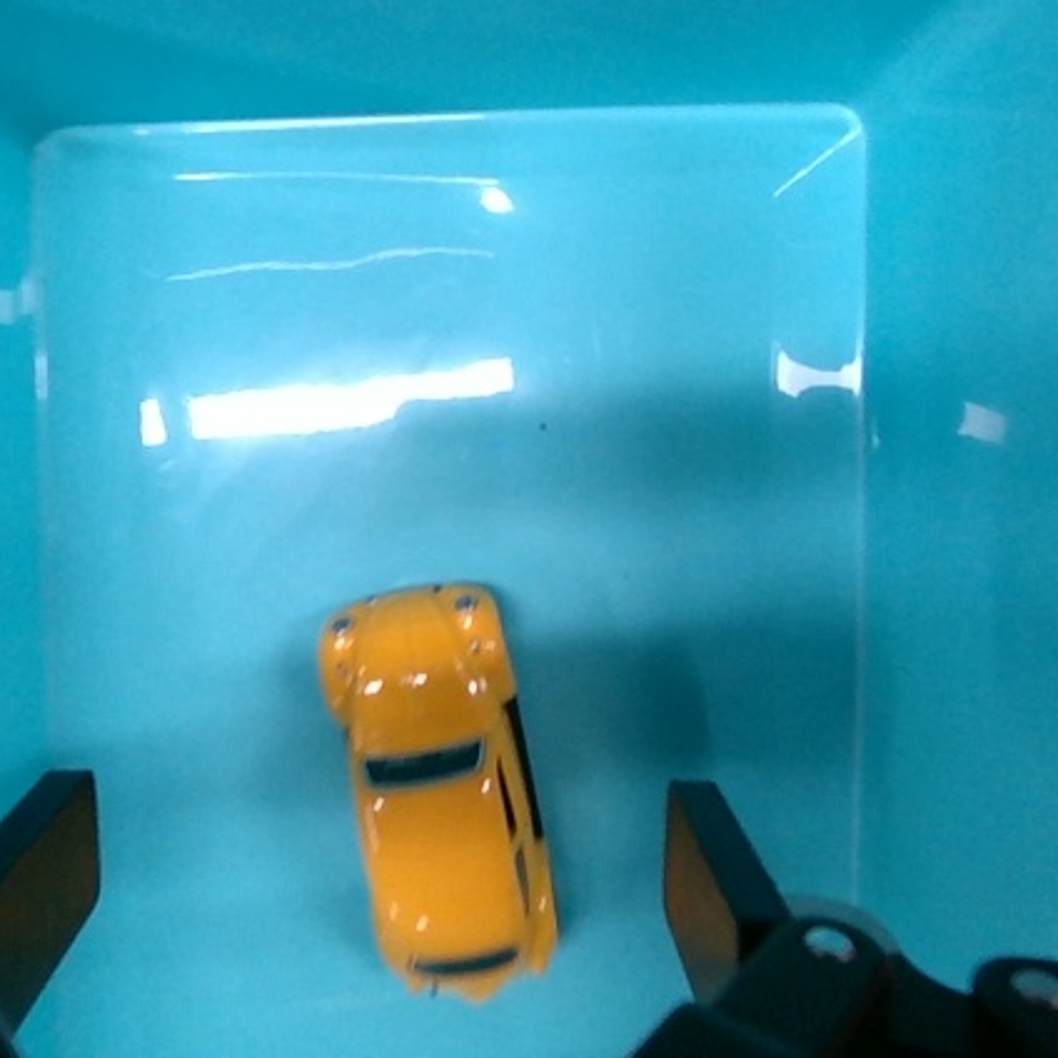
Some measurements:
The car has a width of 43 mm.
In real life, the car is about 104 mm long.
